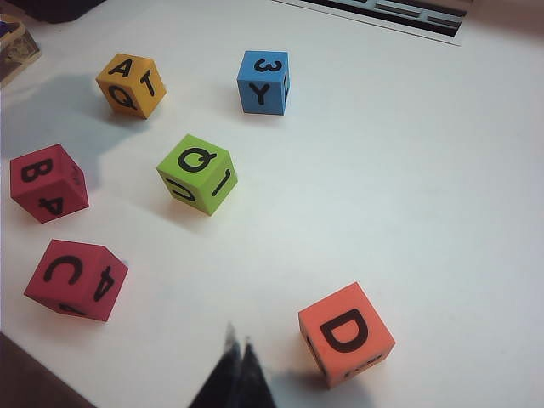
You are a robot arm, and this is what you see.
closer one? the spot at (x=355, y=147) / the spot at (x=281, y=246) the spot at (x=281, y=246)
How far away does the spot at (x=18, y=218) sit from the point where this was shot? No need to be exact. 41 cm
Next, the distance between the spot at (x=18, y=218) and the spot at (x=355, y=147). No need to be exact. 37 cm
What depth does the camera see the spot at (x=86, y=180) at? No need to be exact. 43 cm
